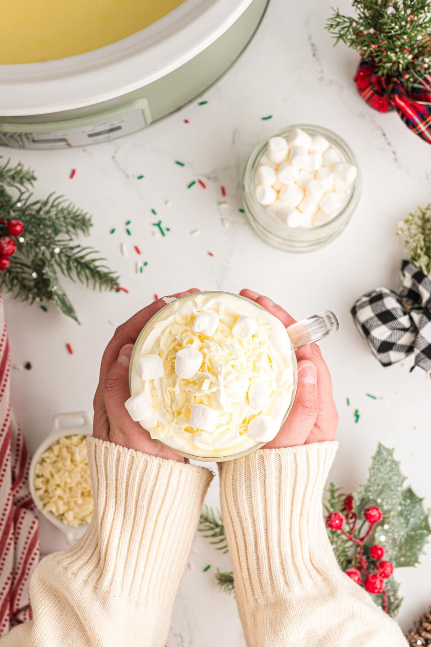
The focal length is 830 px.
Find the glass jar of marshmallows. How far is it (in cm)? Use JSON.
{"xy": [301, 187], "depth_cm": 59.6}
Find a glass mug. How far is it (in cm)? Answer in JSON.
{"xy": [296, 339], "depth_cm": 48.5}
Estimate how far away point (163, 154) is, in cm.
64.6
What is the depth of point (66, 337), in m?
0.644
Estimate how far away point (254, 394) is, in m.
0.427
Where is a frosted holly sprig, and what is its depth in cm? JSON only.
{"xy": [358, 539], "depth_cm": 61.1}
